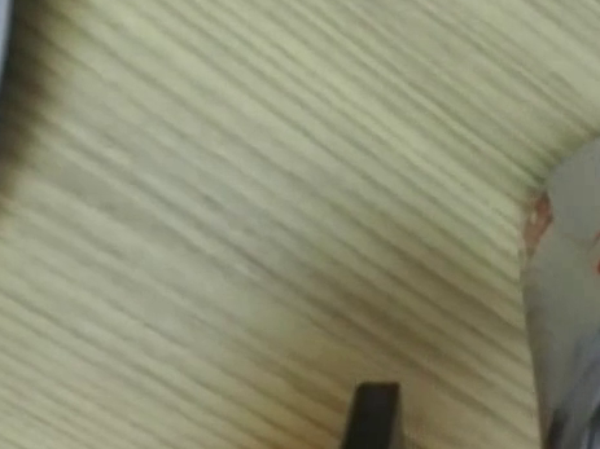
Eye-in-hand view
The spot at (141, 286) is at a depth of 24.2 centimetres.
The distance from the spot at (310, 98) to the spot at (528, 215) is 5.6 centimetres.
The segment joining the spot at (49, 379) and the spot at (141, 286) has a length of 3.7 centimetres.
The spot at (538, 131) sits 21.3 centimetres from the camera.
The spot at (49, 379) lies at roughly 25.4 centimetres from the camera.
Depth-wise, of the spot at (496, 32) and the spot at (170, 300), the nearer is the spot at (496, 32).
